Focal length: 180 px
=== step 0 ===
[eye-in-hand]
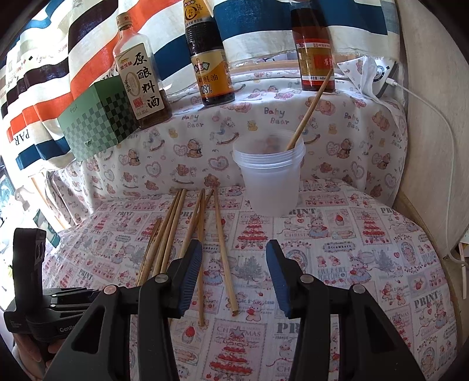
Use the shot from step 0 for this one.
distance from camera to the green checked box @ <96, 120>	24cm.
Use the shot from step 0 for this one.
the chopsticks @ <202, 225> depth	27cm.
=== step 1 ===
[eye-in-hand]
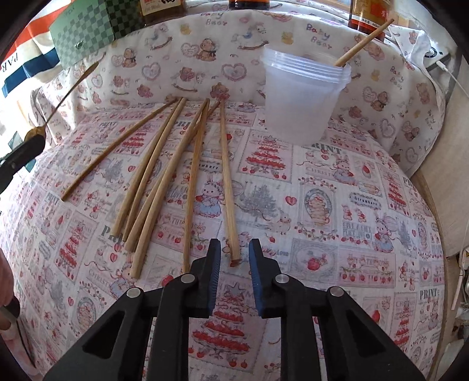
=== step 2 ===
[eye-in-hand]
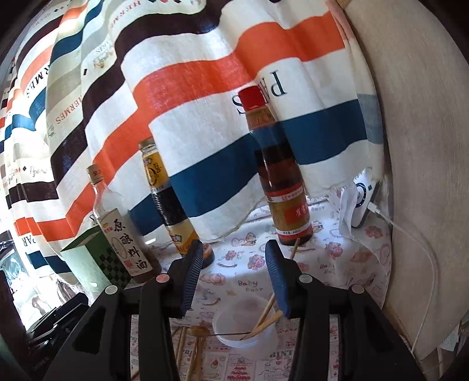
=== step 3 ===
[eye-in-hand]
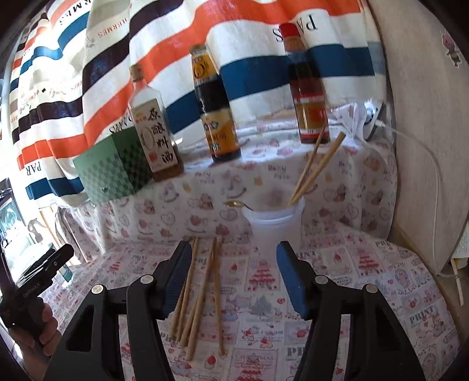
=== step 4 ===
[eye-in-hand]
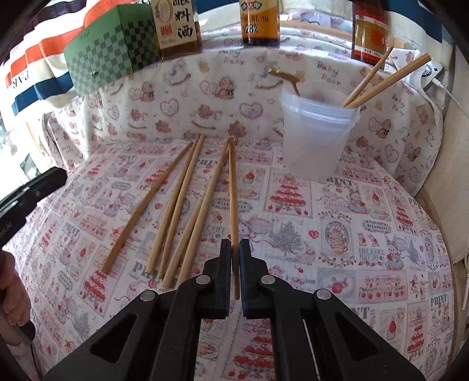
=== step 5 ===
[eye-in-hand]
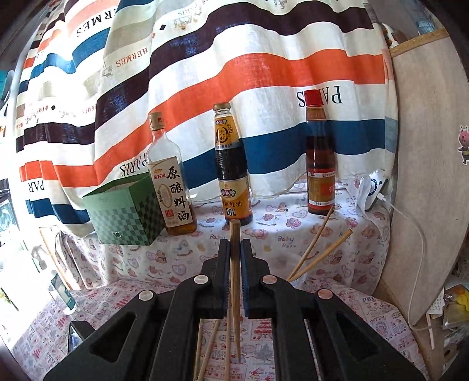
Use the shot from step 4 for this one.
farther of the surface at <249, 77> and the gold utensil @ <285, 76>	The surface at <249, 77>.
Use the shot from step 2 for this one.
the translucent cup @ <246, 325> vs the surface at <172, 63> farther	The translucent cup @ <246, 325>.
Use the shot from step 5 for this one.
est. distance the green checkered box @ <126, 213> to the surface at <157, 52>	35cm.
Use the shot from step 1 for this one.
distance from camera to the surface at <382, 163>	19cm.
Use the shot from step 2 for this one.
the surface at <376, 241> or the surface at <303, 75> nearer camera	The surface at <303, 75>.
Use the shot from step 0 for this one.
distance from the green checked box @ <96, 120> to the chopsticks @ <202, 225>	28cm.
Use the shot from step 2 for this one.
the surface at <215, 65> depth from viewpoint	23cm.
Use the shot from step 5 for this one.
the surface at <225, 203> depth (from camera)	36cm.
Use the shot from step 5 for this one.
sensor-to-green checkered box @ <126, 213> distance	32cm.
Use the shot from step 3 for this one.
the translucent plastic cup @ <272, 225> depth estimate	24cm.
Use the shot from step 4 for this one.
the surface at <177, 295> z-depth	6cm.
